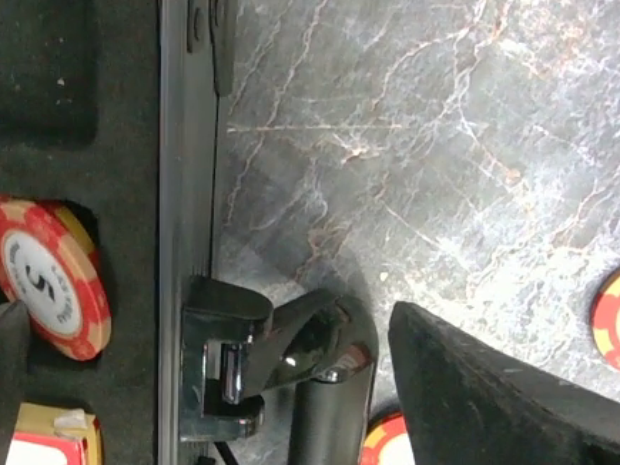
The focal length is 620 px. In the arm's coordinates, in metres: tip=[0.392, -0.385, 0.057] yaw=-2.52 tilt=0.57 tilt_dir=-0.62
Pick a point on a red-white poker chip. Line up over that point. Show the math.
Red-white poker chip: pixel (388, 458)
Spot straight below the gripper: (210, 315)
Offset right in the picture ≈ 0.048 m
Offset up in the picture ≈ -0.067 m
Picture right, in the arm's axes = (cos(yaw), sin(yaw)) = (cos(-2.52), sin(-2.52)) = (-0.813, -0.582)
Picture up, in the arm's axes = (-sin(yaw), cos(yaw)) = (0.582, -0.813)
Move = offset right × picture right + offset up × picture up = 0.048 × (-0.813, -0.582) + (-0.067) × (0.582, -0.813) = (-0.078, 0.027) m
New position = tip + move = (0.392, -0.385) + (-0.078, 0.027) = (0.314, -0.358) m
Distance to move = √((-0.078)² + 0.027²) = 0.083 m
Lined up to begin with (within 0.02 m)? 0.083 ≥ 0.02, so no
